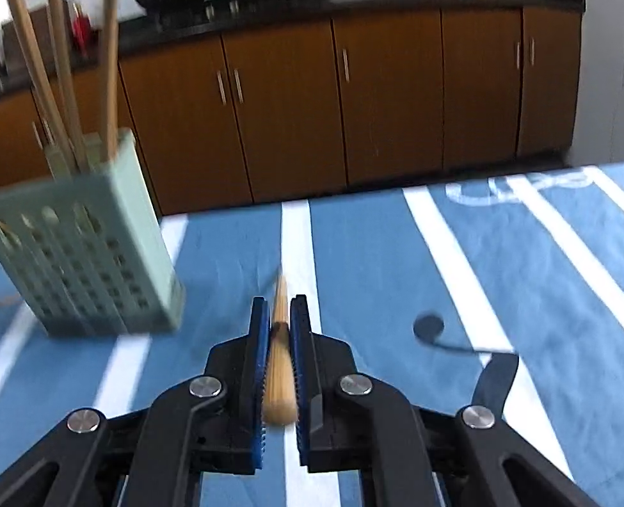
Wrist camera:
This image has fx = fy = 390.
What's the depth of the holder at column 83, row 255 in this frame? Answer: 0.238 meters.
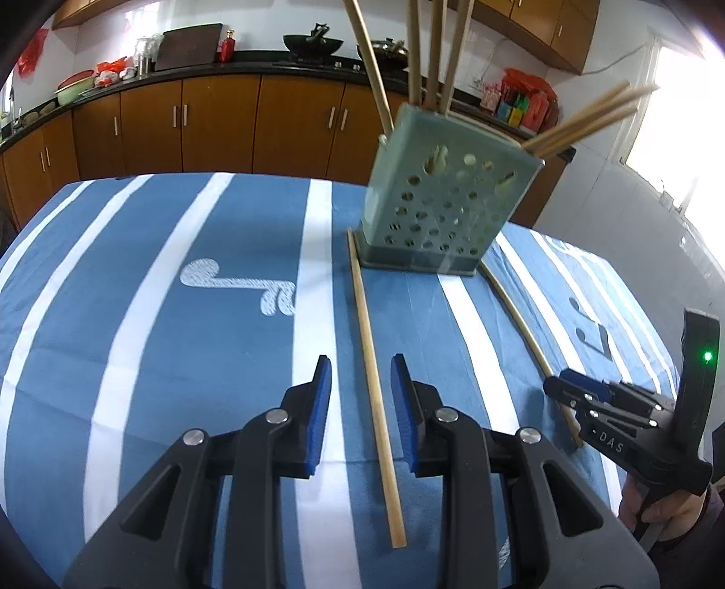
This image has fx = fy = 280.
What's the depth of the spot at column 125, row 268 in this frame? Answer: 0.179 meters.
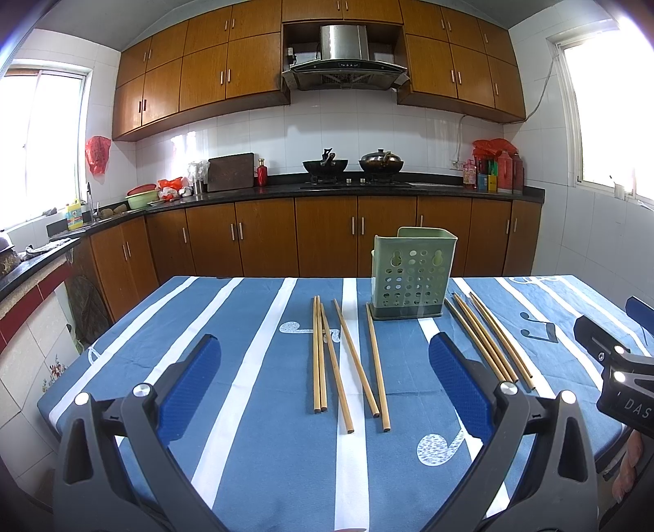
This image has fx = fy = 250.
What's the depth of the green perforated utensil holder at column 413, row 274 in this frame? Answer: 0.382 meters.
